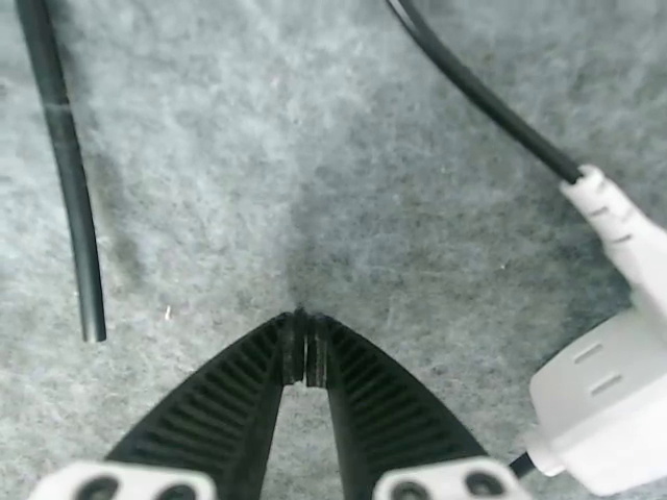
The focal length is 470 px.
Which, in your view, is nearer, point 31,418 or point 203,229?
point 203,229

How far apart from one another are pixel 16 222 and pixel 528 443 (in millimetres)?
137

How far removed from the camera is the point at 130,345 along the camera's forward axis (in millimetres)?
133

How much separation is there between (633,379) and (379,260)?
2.27 inches

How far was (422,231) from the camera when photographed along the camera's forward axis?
0.356 feet

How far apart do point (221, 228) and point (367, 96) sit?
0.149 feet

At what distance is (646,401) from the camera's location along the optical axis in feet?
0.30

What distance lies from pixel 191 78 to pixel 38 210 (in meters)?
0.05

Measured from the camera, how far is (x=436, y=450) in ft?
0.27

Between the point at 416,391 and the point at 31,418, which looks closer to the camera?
the point at 416,391

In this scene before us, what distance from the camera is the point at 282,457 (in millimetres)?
152

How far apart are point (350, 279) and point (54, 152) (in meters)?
0.07

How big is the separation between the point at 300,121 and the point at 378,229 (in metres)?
0.03

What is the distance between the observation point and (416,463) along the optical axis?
80mm

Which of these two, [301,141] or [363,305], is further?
[363,305]

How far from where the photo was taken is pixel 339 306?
121 mm

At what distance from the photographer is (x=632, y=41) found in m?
0.09

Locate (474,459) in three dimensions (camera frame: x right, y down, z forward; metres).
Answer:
(0.024, 0.035, 0.077)

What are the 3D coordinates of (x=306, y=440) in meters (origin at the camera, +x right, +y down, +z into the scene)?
(-0.007, 0.060, 0.147)

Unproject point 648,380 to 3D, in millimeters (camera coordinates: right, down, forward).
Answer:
(63, 27, 94)

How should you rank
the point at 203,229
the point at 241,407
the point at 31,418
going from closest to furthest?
the point at 241,407 → the point at 203,229 → the point at 31,418

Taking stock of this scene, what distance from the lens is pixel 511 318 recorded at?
11.9 cm

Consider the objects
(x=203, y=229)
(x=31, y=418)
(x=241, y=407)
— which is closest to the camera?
(x=241, y=407)
